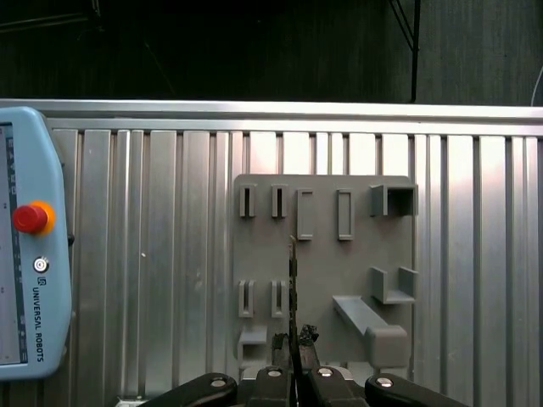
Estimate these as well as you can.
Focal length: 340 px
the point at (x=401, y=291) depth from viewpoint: 15 inches
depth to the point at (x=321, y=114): 16 inches
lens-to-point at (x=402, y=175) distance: 16 inches
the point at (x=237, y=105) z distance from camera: 16 inches
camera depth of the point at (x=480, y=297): 16 inches
